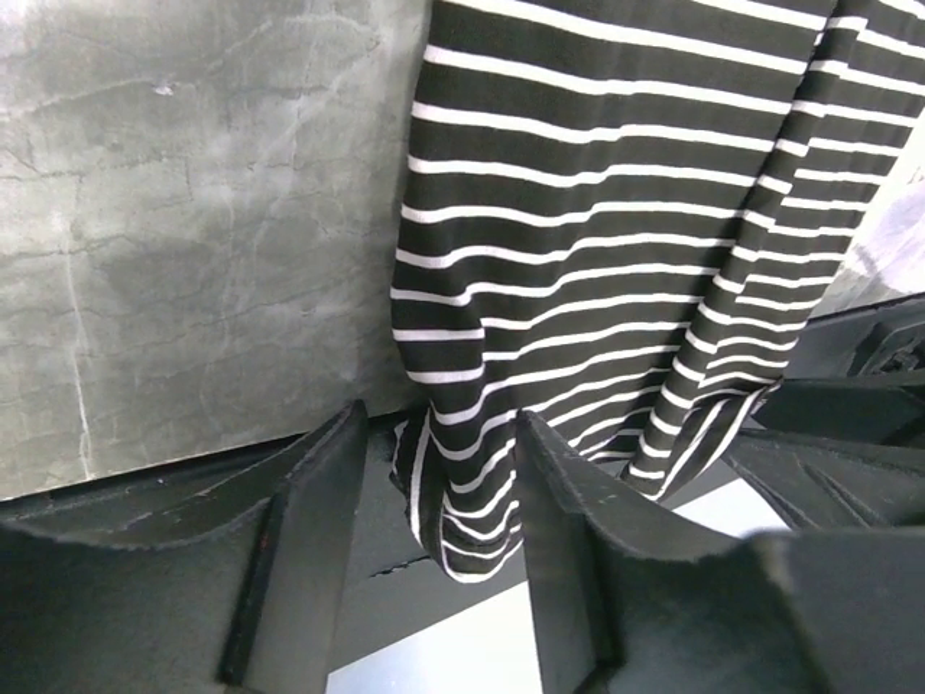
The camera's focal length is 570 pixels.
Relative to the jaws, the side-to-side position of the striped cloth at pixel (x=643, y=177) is 53 millimeters right.
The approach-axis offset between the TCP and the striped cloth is 49 millimeters.
